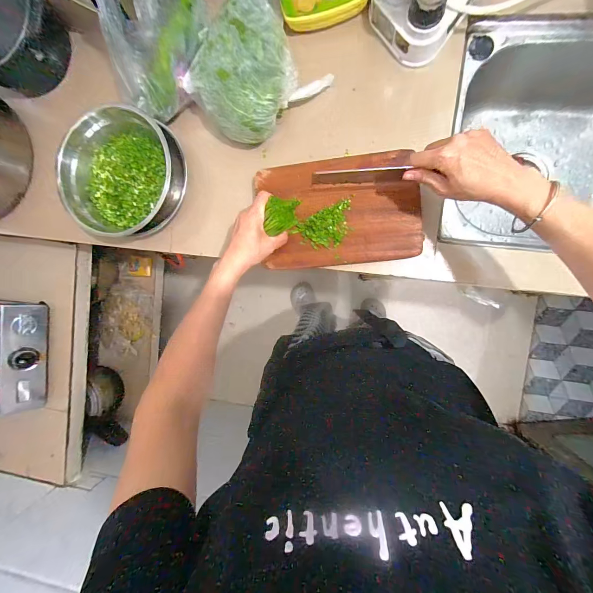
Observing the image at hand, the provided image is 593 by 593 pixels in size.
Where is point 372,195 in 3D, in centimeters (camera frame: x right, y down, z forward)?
(12.9, -17.1, 49.4)

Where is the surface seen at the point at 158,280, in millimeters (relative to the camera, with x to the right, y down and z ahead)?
(-565, -64, 1201)

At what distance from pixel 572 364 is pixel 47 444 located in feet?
6.364

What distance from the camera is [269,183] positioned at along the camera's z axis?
52.9 centimetres

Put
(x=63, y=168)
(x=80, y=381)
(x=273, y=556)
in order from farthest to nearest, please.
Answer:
(x=80, y=381)
(x=63, y=168)
(x=273, y=556)

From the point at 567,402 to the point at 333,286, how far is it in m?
1.097

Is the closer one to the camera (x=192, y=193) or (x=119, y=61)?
(x=119, y=61)

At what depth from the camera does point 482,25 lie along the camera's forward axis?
0.491m

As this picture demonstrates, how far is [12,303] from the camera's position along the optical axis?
30.33 inches

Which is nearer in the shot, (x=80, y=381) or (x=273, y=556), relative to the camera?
(x=273, y=556)

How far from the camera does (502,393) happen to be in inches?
51.12

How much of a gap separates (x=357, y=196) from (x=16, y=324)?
0.901m

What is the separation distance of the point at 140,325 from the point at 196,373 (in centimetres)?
90.8

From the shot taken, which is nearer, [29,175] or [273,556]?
[273,556]

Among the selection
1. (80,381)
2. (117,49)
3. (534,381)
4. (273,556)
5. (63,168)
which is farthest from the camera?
(534,381)

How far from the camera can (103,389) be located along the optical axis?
3.651 ft

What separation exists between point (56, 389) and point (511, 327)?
1.678m

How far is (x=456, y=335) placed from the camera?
1.360 m

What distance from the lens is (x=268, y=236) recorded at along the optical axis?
0.459 metres

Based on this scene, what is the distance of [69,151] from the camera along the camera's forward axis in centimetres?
54.5

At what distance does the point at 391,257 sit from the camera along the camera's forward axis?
1.680 feet

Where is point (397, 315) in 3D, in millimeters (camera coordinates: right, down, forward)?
(480, 92, 1390)
